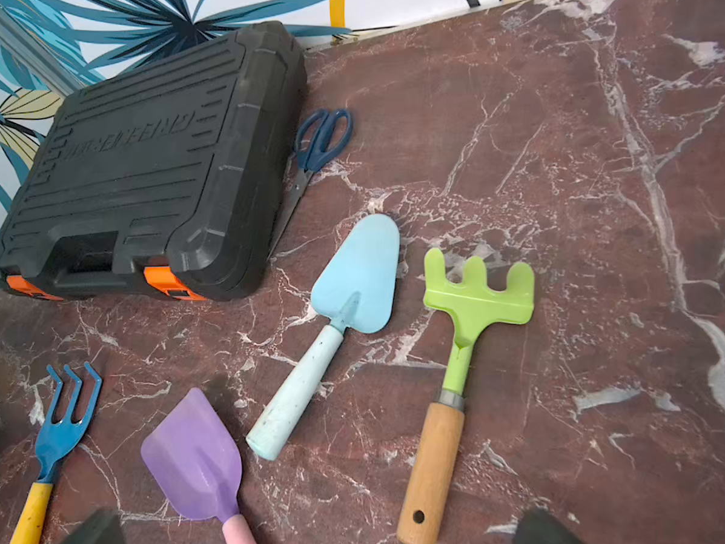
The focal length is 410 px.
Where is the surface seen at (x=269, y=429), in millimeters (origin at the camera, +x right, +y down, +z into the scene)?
(-67, 104, 277)

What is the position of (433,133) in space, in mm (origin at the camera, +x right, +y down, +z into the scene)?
(61, -116, 388)

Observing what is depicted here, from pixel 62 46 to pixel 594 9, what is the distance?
72.9 cm

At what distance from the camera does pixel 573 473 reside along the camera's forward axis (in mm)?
245

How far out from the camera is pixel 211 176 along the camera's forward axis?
347 millimetres

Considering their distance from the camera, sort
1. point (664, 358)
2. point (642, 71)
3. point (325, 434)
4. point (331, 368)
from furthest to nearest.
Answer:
point (642, 71)
point (331, 368)
point (325, 434)
point (664, 358)

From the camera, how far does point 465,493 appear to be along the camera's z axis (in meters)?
0.26

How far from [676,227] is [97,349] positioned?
52.3 centimetres

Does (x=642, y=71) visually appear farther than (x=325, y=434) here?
Yes

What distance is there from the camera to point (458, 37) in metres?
0.43

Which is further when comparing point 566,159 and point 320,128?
point 320,128

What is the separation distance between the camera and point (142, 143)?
16.21 inches

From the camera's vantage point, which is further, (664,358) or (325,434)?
(325,434)

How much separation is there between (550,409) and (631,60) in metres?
0.26

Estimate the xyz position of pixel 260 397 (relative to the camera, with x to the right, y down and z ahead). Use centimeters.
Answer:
(-8.8, 9.9, 33.1)

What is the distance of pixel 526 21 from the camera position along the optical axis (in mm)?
406

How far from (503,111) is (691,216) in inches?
6.14

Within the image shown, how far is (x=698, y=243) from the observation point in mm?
278

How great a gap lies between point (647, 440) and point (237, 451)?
265 mm

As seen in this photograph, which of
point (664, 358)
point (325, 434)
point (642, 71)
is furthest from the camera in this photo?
point (642, 71)

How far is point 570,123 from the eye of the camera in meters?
0.34

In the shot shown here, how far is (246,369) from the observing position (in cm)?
34.7

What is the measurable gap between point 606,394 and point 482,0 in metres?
0.39
